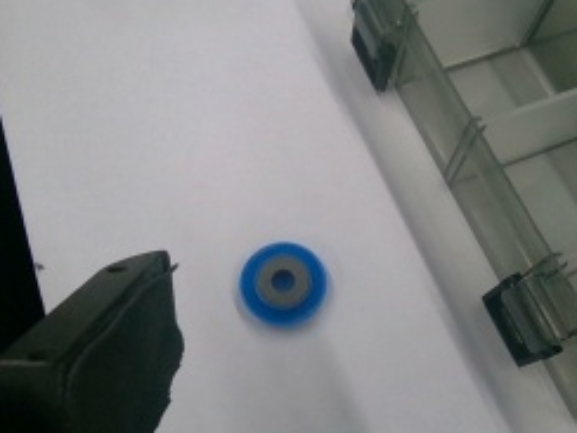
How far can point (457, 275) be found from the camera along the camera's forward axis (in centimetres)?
17.7

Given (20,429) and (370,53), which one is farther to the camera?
(370,53)

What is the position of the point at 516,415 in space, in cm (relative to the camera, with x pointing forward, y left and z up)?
(15.8, -7.5, -6.5)

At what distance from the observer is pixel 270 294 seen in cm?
16.9

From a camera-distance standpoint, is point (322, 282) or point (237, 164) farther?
point (237, 164)

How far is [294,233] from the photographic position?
18.6 cm

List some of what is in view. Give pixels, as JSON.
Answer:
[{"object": "blue ring", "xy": [280, 280]}]

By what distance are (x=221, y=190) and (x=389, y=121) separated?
7.1 cm

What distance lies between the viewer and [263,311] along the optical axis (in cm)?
16.8

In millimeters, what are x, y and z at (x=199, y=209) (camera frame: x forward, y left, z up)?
(190, 32, 2)

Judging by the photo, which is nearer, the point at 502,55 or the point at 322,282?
the point at 322,282

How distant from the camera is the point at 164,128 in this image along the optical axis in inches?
8.05

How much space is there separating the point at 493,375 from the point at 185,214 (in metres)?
0.121

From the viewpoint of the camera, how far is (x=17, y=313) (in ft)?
0.872

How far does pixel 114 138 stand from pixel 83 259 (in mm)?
49

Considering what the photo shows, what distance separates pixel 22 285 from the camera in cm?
27.6

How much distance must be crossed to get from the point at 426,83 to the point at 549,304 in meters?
0.084

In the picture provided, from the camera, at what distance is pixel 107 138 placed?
203 millimetres
